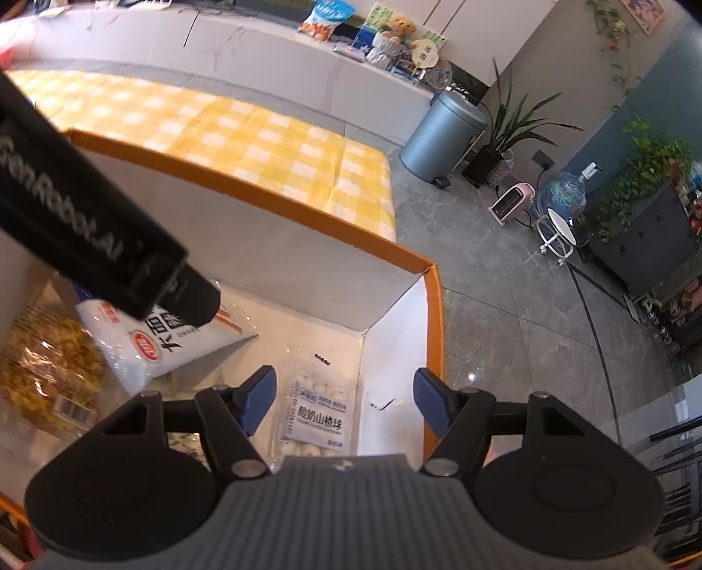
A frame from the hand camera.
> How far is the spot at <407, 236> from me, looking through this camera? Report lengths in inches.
approx. 44.7 in
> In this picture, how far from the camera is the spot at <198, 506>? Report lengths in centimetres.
approx. 4.4 cm
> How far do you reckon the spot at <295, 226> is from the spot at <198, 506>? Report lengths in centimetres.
approx. 18.8 cm
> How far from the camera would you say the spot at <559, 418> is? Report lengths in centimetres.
approx. 6.9 cm
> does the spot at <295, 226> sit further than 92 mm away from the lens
yes
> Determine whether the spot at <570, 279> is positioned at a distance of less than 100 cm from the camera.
no
